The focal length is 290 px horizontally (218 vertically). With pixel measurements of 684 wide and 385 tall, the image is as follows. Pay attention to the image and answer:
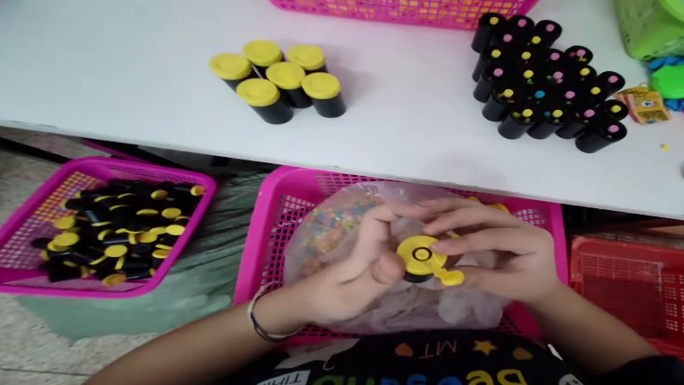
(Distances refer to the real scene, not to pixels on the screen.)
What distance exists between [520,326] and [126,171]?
93.2 centimetres

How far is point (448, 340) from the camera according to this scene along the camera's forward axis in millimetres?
235

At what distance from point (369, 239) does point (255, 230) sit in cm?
19.1

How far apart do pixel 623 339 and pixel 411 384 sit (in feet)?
0.65

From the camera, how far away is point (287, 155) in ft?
1.03

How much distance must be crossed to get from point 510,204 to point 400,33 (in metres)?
0.31

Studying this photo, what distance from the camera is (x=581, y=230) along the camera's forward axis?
74.9cm

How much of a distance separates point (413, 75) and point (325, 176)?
0.18 meters

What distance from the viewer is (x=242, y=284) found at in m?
0.33

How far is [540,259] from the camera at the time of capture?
165mm

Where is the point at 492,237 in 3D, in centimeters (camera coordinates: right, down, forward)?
(9.4, 3.8, 16.2)

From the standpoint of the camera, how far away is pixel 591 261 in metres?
0.81

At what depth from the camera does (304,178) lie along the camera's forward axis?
14.66 inches

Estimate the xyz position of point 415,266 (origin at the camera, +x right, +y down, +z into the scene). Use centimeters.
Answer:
(4.3, 5.9, 16.5)

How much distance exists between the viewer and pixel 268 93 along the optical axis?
0.28 metres

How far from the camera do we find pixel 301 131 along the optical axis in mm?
317

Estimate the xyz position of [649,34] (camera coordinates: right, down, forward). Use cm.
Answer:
(34.3, -24.4, 25.3)
